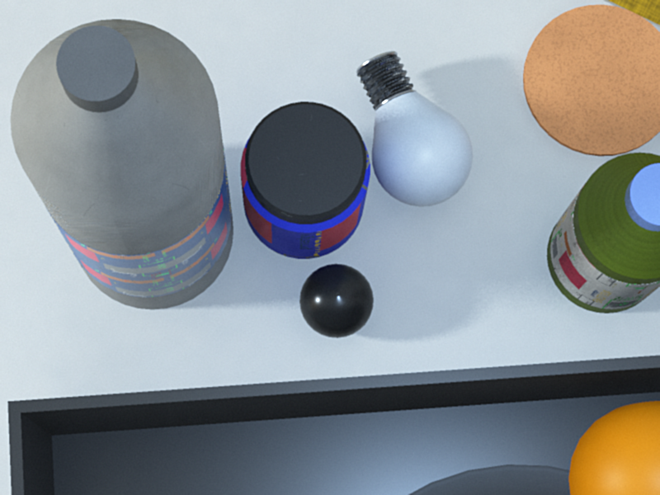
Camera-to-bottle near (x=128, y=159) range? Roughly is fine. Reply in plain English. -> Seen from the camera, the bottle near (x=128, y=159) lies at a depth of 28 inches.
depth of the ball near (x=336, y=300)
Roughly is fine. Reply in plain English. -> The estimated depth of the ball near (x=336, y=300) from the camera is 37 inches.
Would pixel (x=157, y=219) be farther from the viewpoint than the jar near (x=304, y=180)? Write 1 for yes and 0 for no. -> 0
